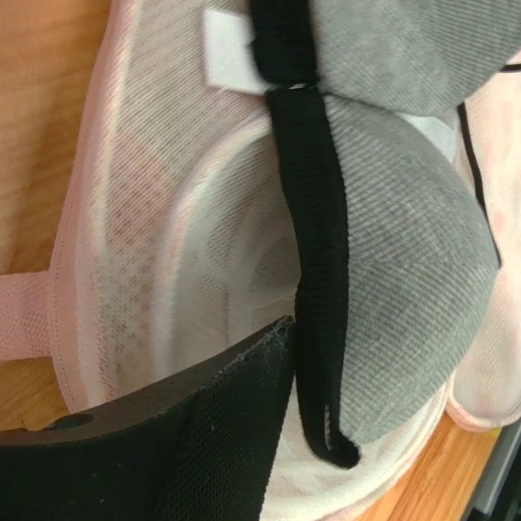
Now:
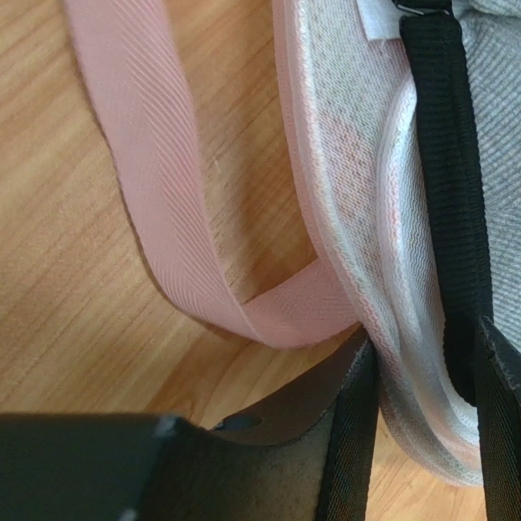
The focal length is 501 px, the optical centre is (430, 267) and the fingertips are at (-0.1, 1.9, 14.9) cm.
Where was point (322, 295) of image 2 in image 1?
[6, 313]
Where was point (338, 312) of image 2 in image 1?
[18, 338]
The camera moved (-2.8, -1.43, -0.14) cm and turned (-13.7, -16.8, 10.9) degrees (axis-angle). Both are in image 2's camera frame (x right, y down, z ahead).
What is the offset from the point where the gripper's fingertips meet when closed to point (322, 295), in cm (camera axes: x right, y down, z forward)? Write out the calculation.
In image 1: (6, 313)
Lens distortion: small
With the camera's turn undone = (6, 313) rotated by (13.7, 16.8, -10.9) degrees = (217, 248)
Parallax in x = 217 - 322 = -105 px
Pixels from centre = 217 - 430 = -213 px
Depth = (focal length * move right - pixels from centre * move ahead) / parallax = (501 * (-2.8) - (-213) * (-0.14)) / (-105) = (-1402.8 - 29.82) / (-105) = -1432.62 / (-105) = 13.6 cm
Right of the camera = (x - centre x) * depth / focal length = (322 - 430) * 13.6 / 501 = -2.9 cm
Down from the camera = (y - centre y) * depth / focal length = (295 - 267) * 13.6 / 501 = 0.8 cm
From the fingertips = (right, down, depth) - fingertips = (-2.9, 0.8, 13.6) - (-0.1, 1.9, 14.9) = (-2.8, -1.1, -1.3) cm
Between the fingers? maybe
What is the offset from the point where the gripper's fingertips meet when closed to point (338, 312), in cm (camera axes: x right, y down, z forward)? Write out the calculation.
In image 1: (18, 338)
Lens distortion: small
With the camera's turn undone = (18, 338) rotated by (13.7, 16.8, -10.9) degrees = (232, 267)
Parallax in x = 232 - 338 = -106 px
Pixels from centre = 232 - 430 = -198 px
Depth = (focal length * move right - pixels from centre * move ahead) / parallax = (501 * (-2.8) - (-198) * (-0.14)) / (-106) = (-1402.8 - 27.72) / (-106) = -1430.52 / (-106) = 13.5 cm
Right of the camera = (x - centre x) * depth / focal length = (338 - 430) * 13.5 / 501 = -2.5 cm
Down from the camera = (y - centre y) * depth / focal length = (312 - 267) * 13.5 / 501 = 1.2 cm
From the fingertips = (right, down, depth) - fingertips = (-2.5, 1.2, 13.5) - (-0.1, 1.9, 14.9) = (-2.4, -0.7, -1.4) cm
Between the fingers? maybe
